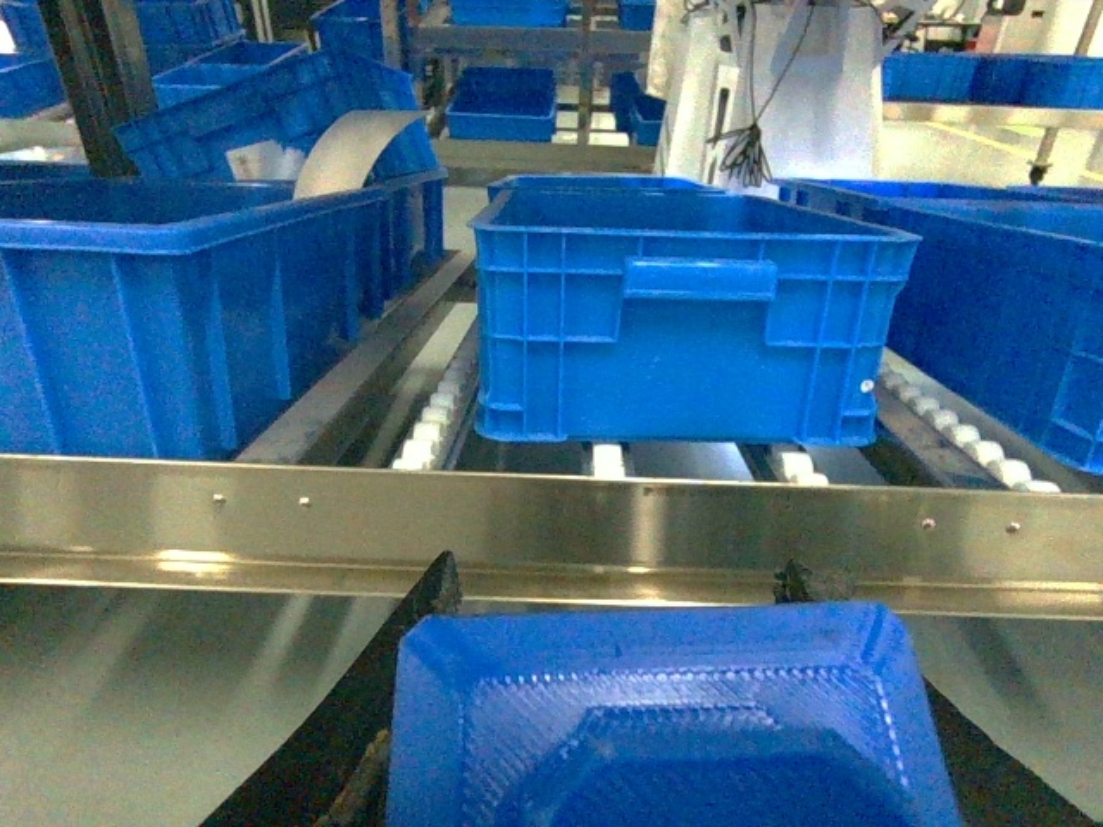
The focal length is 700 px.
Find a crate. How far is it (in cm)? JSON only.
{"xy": [690, 329], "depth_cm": 49.8}
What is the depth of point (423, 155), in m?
1.14
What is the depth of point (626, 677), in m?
0.06
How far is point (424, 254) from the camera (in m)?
1.19
